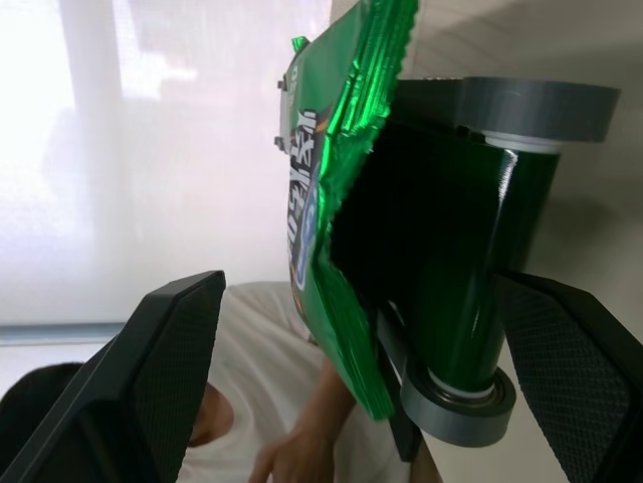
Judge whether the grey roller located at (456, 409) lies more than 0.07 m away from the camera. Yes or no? Yes
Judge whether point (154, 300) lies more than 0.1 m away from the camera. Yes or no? No
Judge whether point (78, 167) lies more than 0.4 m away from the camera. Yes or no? Yes
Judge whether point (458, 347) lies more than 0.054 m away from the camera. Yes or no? Yes
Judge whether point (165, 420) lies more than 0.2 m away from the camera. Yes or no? No
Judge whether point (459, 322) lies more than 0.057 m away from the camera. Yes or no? Yes
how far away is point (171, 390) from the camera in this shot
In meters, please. ~0.070 m
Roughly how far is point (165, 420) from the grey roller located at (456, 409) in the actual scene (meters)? ~0.089 m
